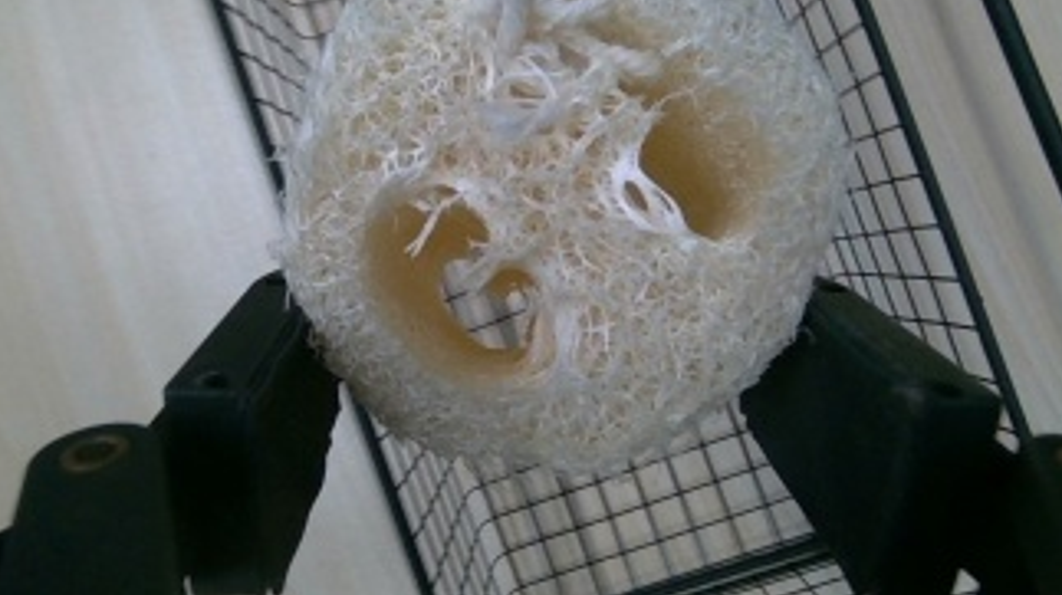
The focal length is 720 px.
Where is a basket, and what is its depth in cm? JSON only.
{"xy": [665, 557], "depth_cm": 24.6}
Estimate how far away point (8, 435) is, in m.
0.272
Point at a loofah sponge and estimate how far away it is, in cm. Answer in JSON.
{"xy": [583, 169], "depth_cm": 7.3}
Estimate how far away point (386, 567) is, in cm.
25.7
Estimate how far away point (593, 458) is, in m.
0.076
